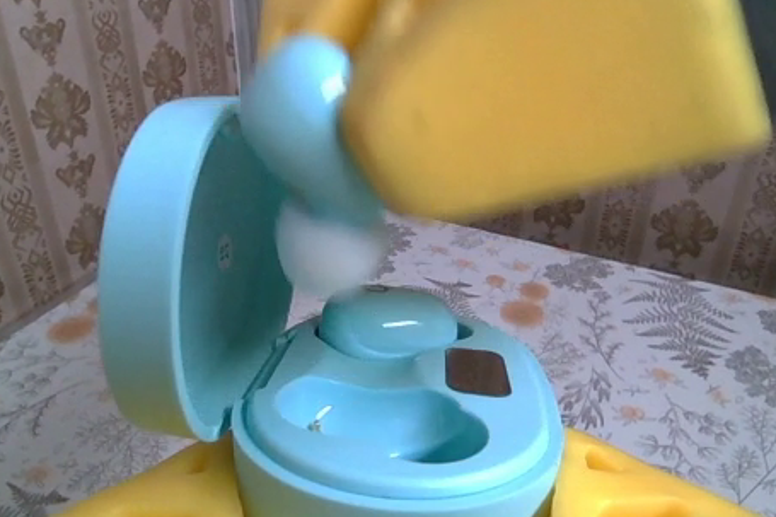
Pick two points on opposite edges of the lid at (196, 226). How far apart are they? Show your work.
Physical span ~ 3.8 cm
Edge pixels: (196, 98), (196, 437)
Apparent span = 437 - 98 = 339 px
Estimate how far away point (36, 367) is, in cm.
55.0
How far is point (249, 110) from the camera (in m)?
0.065
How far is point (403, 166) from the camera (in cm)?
6.3
